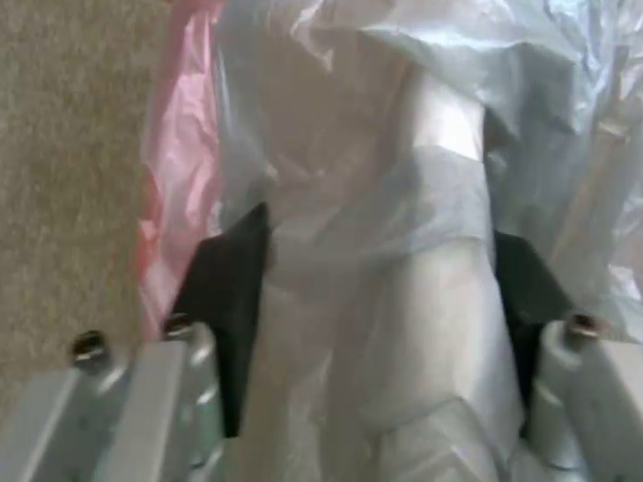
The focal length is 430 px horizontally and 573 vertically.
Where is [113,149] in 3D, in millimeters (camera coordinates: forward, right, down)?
(359, -177, -59)

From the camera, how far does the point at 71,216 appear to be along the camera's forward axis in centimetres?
33.3

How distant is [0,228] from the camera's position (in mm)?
313

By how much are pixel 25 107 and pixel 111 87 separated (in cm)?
6.7

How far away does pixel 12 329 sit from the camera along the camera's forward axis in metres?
0.30

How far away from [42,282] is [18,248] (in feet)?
0.09

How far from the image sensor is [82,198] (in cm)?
33.9

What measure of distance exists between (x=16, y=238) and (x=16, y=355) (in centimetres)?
6.6

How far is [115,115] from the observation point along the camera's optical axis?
367mm

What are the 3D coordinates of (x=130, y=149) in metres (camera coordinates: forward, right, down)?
(0.364, -0.164, -0.059)

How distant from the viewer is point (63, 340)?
1.009 feet

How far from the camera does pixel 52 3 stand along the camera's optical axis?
1.230ft

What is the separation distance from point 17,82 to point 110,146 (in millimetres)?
84

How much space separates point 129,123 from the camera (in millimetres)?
370

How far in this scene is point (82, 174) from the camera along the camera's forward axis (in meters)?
0.34

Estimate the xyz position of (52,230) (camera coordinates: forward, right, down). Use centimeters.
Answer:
(32.5, -20.7, -0.6)

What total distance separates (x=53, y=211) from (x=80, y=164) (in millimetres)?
36
